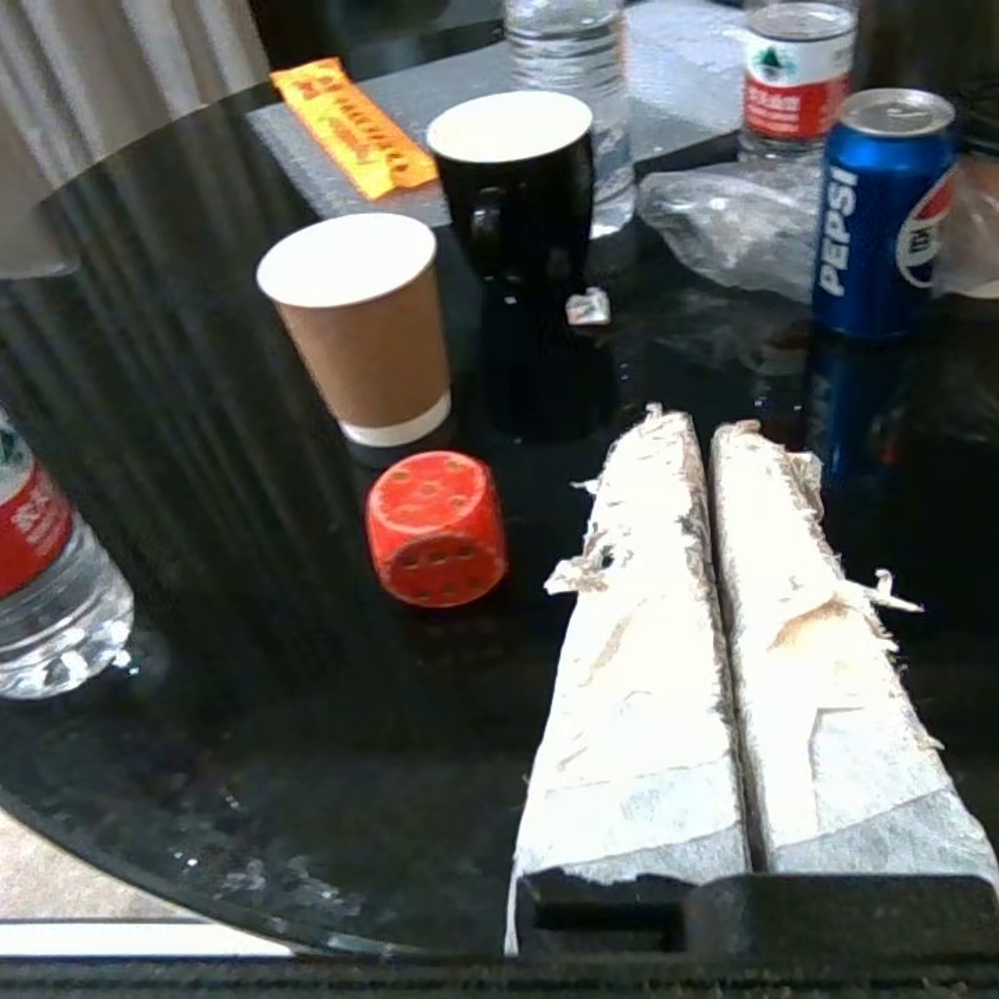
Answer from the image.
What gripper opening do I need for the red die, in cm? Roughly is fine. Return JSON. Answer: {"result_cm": 5}
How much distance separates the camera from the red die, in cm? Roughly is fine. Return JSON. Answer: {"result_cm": 35}
